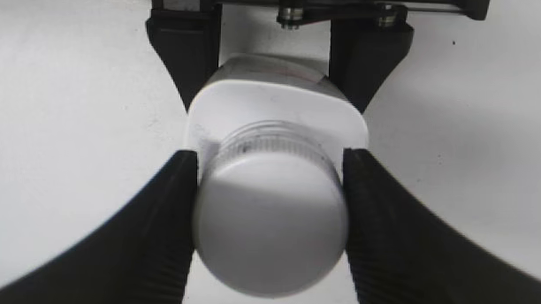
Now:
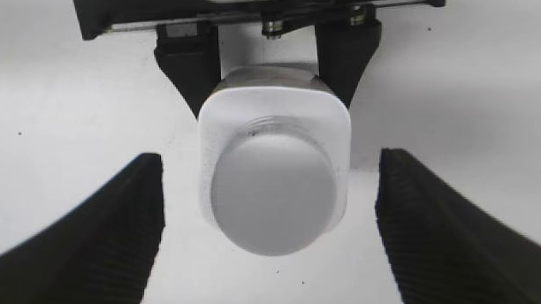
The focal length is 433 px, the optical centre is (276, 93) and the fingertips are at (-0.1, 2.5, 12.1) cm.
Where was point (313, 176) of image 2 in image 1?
[322, 207]
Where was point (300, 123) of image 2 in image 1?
[311, 135]
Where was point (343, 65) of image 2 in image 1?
[363, 71]
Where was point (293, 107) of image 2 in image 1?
[305, 114]
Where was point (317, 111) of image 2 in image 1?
[333, 124]
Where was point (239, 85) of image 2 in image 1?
[242, 77]
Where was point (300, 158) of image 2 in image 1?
[310, 183]
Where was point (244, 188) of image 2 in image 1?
[237, 210]
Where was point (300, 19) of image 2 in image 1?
[320, 10]
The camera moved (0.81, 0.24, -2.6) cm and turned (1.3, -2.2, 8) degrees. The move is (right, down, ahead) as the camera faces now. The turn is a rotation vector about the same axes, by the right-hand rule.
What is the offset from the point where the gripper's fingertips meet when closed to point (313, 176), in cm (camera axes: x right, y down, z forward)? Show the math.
Match in image 1: (322, 207)
Lens distortion: small
Corrected for the turn = (322, 207) rotated by (-1.3, 2.2, -8) degrees = (355, 209)
Parallax in x = 355 − 313 = 42 px
Pixels from centre = 355 − 276 = 79 px
Depth = (focal length × move right − pixels from centre × move ahead) ÷ parallax = (433 × 0.81 − 79 × (-2.6)) ÷ 42 = (350.73 − (-205.4)) ÷ 42 = 556.13 ÷ 42 = 13.2 cm
Right of the camera = (x − centre x) × depth ÷ focal length = (313 − 276) × 13.2 ÷ 433 = 1.1 cm
Down from the camera = (y − centre y) × depth ÷ focal length = (176 − 93) × 13.2 ÷ 433 = 2.5 cm
From the fingertips = (right, down, depth) − fingertips = (1.1, 2.5, 13.2) − (-0.1, 2.5, 12.1) = (1.2, 0.0, 1.1) cm
Between the fingers? maybe
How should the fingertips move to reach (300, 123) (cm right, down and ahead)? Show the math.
Match in image 1: (311, 135)
Lens distortion: small
Corrected for the turn = (311, 135) rotated by (-1.3, 2.2, -8) degrees = (334, 139)
Parallax in x = 334 − 300 = 34 px
Pixels from centre = 334 − 276 = 58 px
Depth = (focal length × move right − pixels from centre × move ahead) ÷ parallax = (433 × 0.81 − 58 × (-2.6)) ÷ 34 = (350.73 − (-150.8)) ÷ 34 = 501.53 ÷ 34 = 14.8 cm
Right of the camera = (x − centre x) × depth ÷ focal length = (300 − 276) × 14.8 ÷ 433 = 0.8 cm
Down from the camera = (y − centre y) × depth ÷ focal length = (123 − 93) × 14.8 ÷ 433 = 1.0 cm
From the fingertips = (right, down, depth) − fingertips = (0.8, 1.0, 14.8) − (-0.1, 2.5, 12.1) = (0.9, -1.5, 2.7) cm
Between the fingers? no
